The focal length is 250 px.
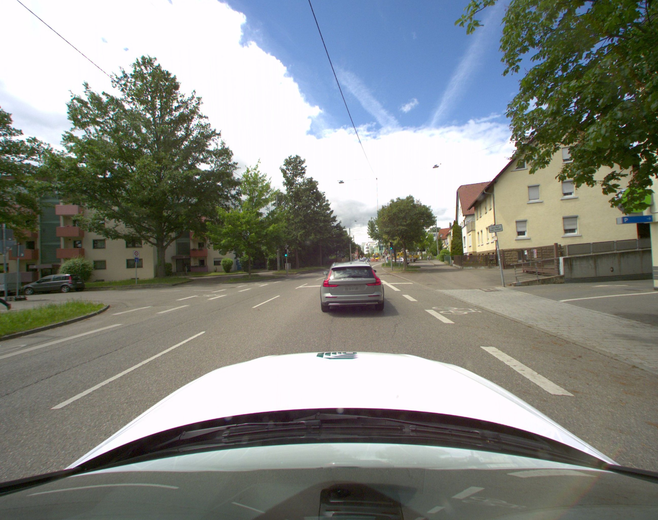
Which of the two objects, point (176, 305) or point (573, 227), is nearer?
point (176, 305)

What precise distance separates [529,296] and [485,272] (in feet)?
36.4

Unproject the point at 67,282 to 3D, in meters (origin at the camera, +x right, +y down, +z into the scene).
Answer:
(-21.66, 1.91, 20.05)

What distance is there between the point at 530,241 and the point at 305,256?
40.1 metres

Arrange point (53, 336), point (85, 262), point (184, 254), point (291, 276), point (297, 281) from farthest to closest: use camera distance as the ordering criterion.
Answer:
point (184, 254), point (85, 262), point (291, 276), point (297, 281), point (53, 336)

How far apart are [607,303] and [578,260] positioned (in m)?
6.69

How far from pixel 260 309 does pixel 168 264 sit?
3286cm

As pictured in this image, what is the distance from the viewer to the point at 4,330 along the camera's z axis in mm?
6274

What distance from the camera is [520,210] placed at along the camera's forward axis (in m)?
21.6

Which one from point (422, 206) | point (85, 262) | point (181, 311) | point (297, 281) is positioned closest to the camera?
point (181, 311)

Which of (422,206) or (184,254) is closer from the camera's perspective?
(422,206)

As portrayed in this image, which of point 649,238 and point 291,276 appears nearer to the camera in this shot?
point 649,238

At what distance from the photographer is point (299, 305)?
8.83m

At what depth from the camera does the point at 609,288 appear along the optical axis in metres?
10.0

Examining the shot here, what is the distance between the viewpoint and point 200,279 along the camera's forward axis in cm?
3000

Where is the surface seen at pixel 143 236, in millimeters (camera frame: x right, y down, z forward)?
(-20819, -2361, 26962)

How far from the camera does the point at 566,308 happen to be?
7009 millimetres

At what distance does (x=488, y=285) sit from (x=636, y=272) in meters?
8.40

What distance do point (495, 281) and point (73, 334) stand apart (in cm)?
1666

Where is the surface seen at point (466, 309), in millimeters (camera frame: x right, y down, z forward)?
(3992, 1496, 7377)

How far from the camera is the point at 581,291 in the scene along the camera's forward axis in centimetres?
919

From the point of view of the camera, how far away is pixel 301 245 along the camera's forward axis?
4211cm

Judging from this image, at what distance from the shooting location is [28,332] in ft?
21.3
